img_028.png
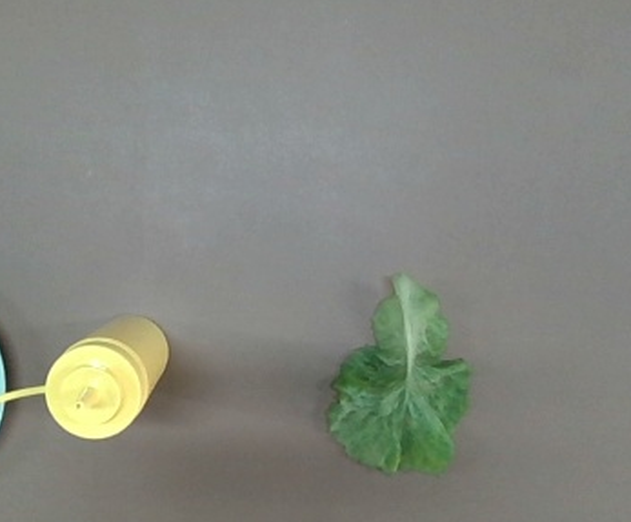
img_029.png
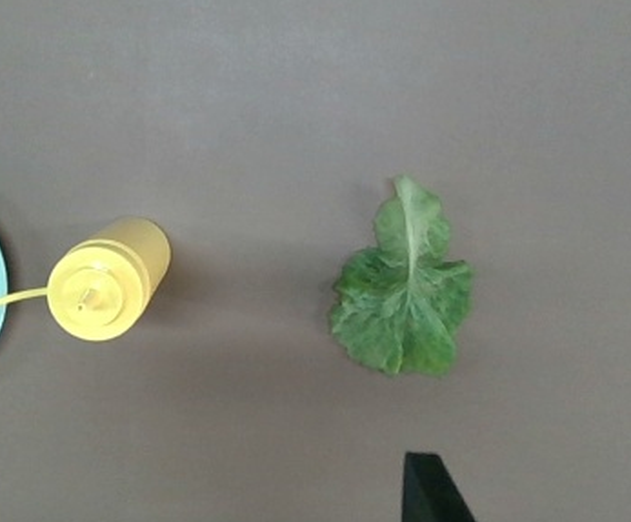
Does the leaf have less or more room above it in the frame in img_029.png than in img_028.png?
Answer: less
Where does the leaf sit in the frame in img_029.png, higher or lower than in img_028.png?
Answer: higher
